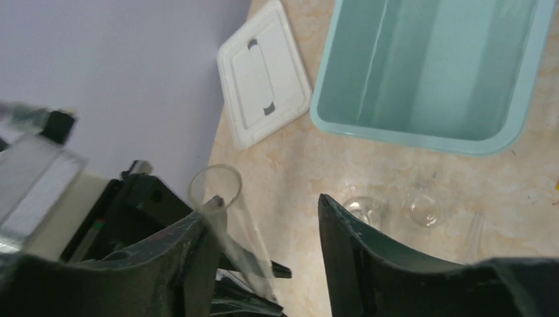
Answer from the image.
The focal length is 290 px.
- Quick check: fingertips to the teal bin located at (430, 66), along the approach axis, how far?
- 291 mm.
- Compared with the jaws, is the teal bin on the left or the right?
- Right.
